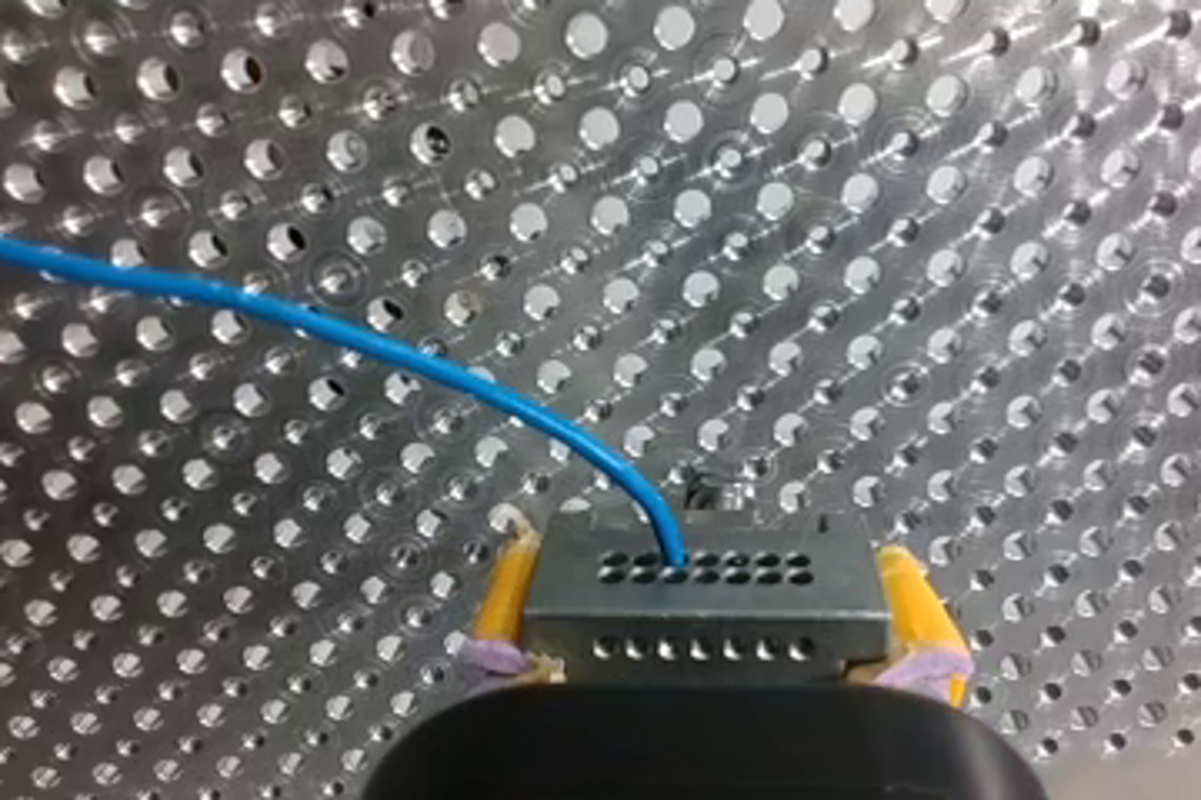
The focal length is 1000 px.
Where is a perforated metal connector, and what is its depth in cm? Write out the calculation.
Location: (765, 615)
Endpoints: (532, 596), (882, 596)
Apparent size = 882 - 532 = 350 px
True size ≈ 4.3 cm
Distance = focal length * true size / apparent size = 1000 * 4.3 / 350 = 12.3 cm
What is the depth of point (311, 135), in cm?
23.7
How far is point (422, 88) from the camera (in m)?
0.233
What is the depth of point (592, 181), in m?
0.240
